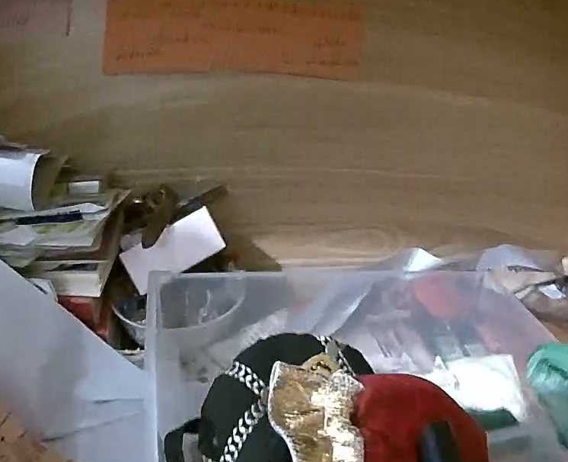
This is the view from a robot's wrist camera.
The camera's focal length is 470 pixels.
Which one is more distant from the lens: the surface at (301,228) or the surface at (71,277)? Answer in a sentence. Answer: Between the surface at (71,277) and the surface at (301,228), the one that lies farther from the camera is the surface at (301,228).
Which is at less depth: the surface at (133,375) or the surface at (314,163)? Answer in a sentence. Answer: Of the surface at (314,163) and the surface at (133,375), the one nearer the lens is the surface at (133,375).
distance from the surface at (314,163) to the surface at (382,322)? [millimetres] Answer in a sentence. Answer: The Euclidean distance from the surface at (314,163) to the surface at (382,322) measures 147mm.
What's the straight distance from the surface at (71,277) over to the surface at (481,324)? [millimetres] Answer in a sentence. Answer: As the crow flies, the surface at (71,277) to the surface at (481,324) is 304mm.
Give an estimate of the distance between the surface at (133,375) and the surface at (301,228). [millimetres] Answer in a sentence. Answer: From the surface at (133,375) to the surface at (301,228) it is 199mm.
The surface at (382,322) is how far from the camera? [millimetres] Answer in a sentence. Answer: The depth at the surface at (382,322) is 374mm.
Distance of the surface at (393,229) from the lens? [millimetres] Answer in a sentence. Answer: The z-distance from the camera to the surface at (393,229) is 442mm.
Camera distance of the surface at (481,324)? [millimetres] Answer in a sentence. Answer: Seen from the camera, the surface at (481,324) lies at a depth of 341mm.
